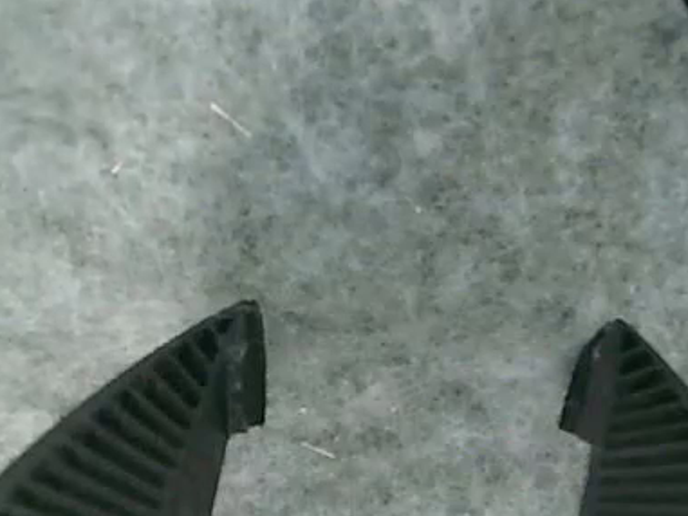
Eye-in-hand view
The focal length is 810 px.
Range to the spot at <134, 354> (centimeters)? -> 12.8
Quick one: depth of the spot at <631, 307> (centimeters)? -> 12.7
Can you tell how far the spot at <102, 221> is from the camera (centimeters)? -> 12.3
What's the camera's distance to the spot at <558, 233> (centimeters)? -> 12.5
